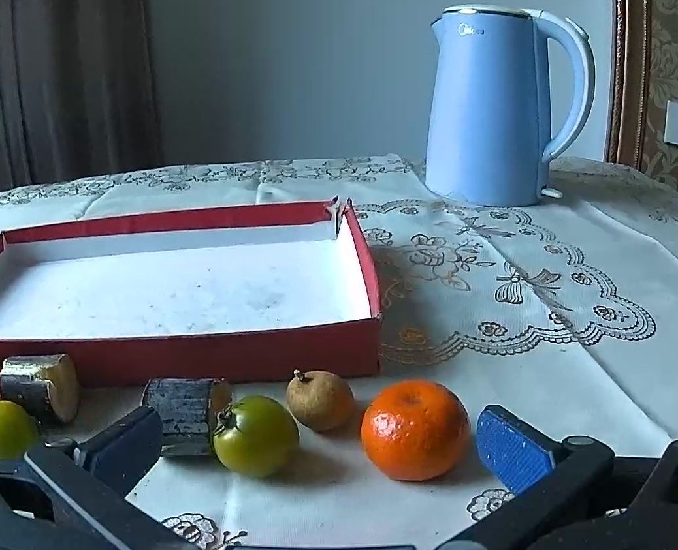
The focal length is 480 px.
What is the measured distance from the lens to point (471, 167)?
1.721ft

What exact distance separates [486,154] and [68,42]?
1.096 metres

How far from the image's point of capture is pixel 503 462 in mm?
108

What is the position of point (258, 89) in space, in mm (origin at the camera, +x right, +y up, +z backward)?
(-210, 493, -1222)

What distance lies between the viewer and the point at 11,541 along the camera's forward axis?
0.049 m

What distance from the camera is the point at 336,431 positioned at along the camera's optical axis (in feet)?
0.700

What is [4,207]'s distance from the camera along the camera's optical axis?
550 millimetres

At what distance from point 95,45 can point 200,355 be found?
121.6cm

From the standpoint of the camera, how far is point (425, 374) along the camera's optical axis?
25.5cm

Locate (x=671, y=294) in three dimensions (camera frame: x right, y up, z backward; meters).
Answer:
(0.273, -0.013, -0.335)

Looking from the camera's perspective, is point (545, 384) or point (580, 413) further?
point (545, 384)

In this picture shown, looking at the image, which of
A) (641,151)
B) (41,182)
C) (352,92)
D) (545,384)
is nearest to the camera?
(545,384)

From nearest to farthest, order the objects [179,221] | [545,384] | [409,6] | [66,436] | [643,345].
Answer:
[66,436]
[545,384]
[643,345]
[179,221]
[409,6]

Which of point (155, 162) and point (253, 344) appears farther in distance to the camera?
point (155, 162)

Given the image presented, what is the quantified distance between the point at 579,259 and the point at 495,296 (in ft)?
0.389

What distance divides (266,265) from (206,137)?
1064 millimetres

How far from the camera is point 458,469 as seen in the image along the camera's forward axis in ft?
0.616

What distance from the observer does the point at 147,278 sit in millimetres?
349

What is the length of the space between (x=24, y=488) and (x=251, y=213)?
0.340 m

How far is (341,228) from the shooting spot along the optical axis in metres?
0.401

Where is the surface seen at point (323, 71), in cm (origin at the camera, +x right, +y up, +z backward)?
(-3.5, 51.6, -116.6)

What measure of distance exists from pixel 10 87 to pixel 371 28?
85.0 centimetres

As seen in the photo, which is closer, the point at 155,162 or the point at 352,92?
the point at 352,92
